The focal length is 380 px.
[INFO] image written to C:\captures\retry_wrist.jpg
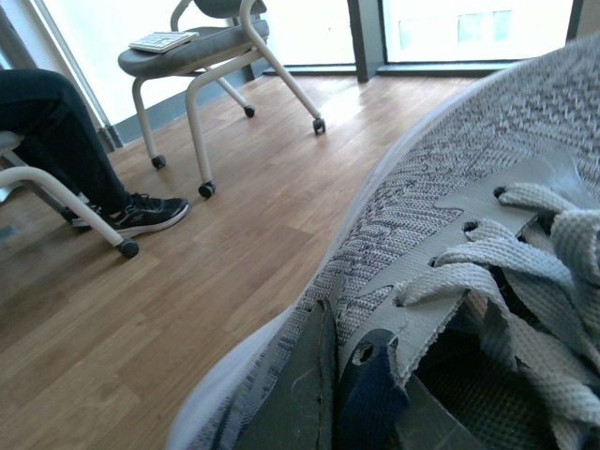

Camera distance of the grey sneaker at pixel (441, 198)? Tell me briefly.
About 11.5 cm.

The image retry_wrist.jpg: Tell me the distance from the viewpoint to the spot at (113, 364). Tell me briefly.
Estimated at 81.1 cm.

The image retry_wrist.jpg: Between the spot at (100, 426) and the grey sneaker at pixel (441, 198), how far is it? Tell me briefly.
Close to 80.7 cm.

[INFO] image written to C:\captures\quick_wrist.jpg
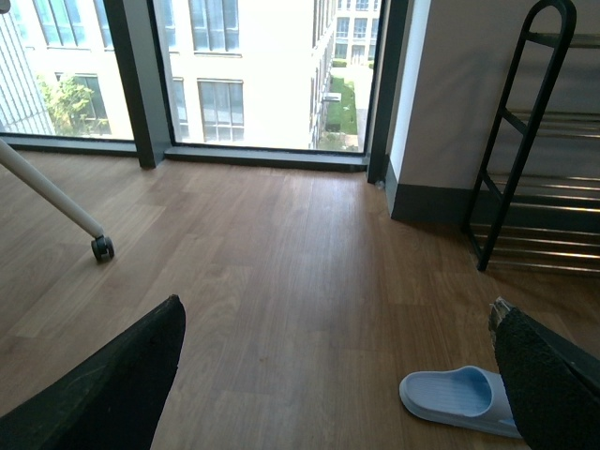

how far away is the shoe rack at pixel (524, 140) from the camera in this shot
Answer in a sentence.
The shoe rack at pixel (524, 140) sits about 69.7 cm away.

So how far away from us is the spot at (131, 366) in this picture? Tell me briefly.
Somewhere near 7.3 cm.

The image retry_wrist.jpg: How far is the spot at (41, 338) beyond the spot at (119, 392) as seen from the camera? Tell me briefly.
Close to 18.5 cm.

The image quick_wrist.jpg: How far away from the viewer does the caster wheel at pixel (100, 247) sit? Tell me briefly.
90.0 cm.

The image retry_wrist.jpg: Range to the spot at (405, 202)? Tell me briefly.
Around 12.1 cm.

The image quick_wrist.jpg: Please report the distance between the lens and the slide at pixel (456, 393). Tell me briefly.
Depth: 58.1 cm.

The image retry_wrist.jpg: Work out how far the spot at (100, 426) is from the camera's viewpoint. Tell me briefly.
Somewhere near 69.5 cm.

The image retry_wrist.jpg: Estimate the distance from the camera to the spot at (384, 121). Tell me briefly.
Somewhere near 143.3 cm.

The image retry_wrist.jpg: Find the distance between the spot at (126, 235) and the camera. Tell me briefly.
Around 118.0 cm.

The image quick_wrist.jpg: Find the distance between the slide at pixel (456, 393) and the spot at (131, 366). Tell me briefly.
Close to 62.3 cm.

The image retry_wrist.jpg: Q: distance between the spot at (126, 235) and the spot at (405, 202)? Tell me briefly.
approx 120.8 cm

